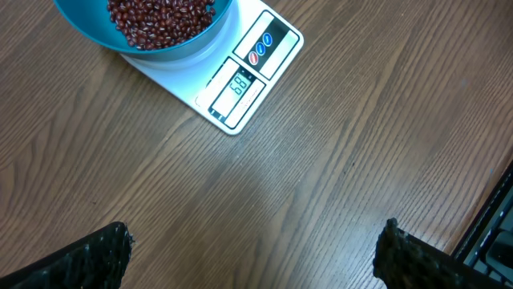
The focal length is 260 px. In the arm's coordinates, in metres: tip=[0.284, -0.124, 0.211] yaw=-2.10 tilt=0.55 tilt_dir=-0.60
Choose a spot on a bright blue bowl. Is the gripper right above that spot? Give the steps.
Bright blue bowl: at (86, 13)
Going straight down, the gripper lands at: (249, 190)
Error right in the image ~ -0.156 m
Error up in the image ~ 0.169 m
Image right, in the arm's axes = (cos(yaw), sin(yaw)) = (cos(-2.10), sin(-2.10)) = (-0.505, -0.863)
Image up, in the arm's axes = (-sin(yaw), cos(yaw)) = (0.863, -0.505)
Move = error right * image right + error up * image up = -0.156 * (-0.505, -0.863) + 0.169 * (0.863, -0.505) = (0.225, 0.049) m
New position = tip + move = (0.284, -0.124) + (0.225, 0.049) = (0.509, -0.075) m
Length of the move = sqrt(0.225**2 + 0.049**2) = 0.230 m
Lined up (within 0.02 m)? 0.230 >= 0.02, so no
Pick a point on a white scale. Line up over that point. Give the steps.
White scale: at (221, 79)
Going straight down, the gripper lands at: (249, 190)
Error right in the image ~ -0.034 m
Error up in the image ~ 0.127 m
Image right, in the arm's axes = (cos(yaw), sin(yaw)) = (cos(-2.10), sin(-2.10)) = (-0.505, -0.863)
Image up, in the arm's axes = (-sin(yaw), cos(yaw)) = (0.863, -0.505)
Move = error right * image right + error up * image up = -0.034 * (-0.505, -0.863) + 0.127 * (0.863, -0.505) = (0.127, -0.035) m
New position = tip + move = (0.284, -0.124) + (0.127, -0.035) = (0.411, -0.159) m
Length of the move = sqrt(0.127**2 + (-0.035)**2) = 0.132 m
Already lined up (within 0.02 m)? 0.132 >= 0.02, so no
